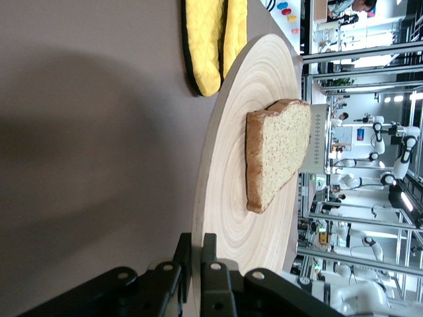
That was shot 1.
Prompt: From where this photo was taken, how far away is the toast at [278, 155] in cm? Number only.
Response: 26.6

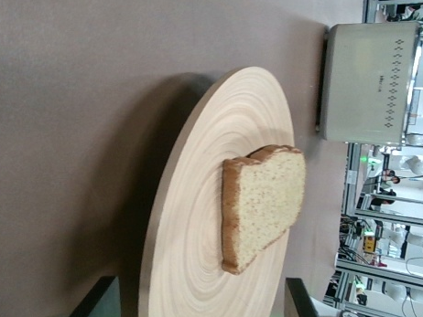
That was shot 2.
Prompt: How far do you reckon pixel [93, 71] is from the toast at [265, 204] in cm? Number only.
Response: 22.8

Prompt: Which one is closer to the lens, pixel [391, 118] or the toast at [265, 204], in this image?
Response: toast at [265, 204]

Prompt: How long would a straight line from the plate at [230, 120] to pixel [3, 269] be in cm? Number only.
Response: 19.8

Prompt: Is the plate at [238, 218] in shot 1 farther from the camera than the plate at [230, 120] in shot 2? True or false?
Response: false

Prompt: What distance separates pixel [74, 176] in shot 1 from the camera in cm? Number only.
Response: 22.4

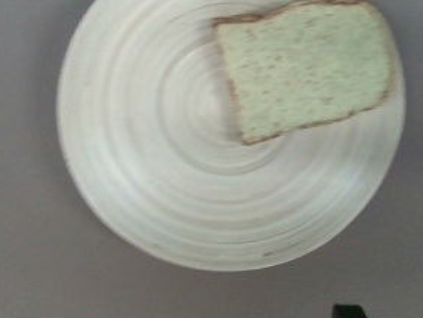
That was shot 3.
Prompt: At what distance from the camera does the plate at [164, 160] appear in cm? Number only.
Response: 53.9

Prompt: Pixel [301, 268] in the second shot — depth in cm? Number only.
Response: 79.7

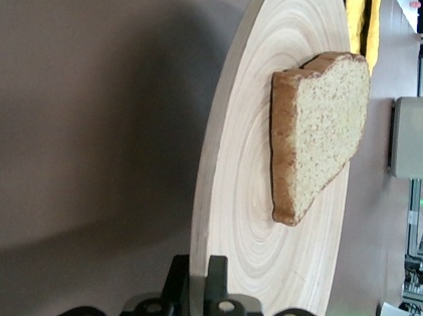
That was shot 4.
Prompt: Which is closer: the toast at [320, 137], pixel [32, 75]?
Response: pixel [32, 75]

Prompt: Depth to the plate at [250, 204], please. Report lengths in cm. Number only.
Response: 22.6

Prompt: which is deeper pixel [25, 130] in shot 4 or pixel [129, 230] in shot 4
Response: pixel [129, 230] in shot 4

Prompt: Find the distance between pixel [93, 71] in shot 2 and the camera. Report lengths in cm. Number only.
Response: 19.7

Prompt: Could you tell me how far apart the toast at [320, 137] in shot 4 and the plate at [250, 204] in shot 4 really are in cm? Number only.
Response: 7.3

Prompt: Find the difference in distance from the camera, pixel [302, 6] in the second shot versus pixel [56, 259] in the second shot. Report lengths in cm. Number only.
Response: 37.6

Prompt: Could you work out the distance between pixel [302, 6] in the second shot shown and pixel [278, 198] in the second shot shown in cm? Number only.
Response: 34.0

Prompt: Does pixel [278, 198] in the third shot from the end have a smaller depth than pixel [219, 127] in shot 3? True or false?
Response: true

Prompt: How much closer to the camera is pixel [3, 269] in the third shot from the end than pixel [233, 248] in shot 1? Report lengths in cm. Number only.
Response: 7.5

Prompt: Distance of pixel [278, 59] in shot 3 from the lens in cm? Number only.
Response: 49.7

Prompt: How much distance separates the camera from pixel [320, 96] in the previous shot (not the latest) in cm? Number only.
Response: 50.6

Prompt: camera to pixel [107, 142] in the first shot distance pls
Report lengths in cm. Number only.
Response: 25.5

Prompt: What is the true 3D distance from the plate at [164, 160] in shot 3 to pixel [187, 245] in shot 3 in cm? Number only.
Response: 8.3

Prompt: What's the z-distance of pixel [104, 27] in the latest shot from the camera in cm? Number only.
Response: 22.5

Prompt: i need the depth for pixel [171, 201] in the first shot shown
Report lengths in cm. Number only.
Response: 35.9

